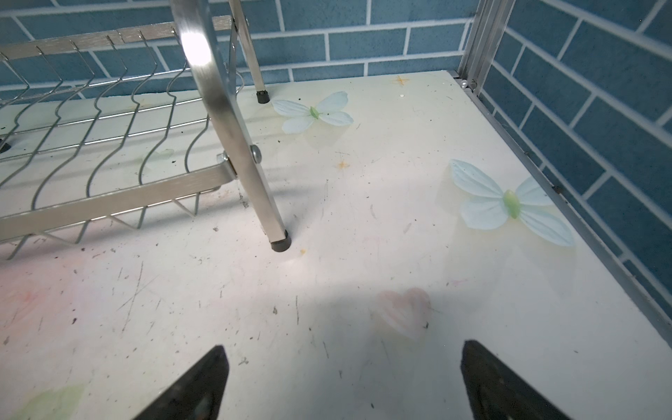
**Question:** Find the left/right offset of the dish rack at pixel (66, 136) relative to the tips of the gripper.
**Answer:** left by 34.9 cm

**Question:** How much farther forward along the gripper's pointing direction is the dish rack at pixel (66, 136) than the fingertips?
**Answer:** 24.5 cm

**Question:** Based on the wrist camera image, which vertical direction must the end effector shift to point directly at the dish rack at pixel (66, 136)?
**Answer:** up

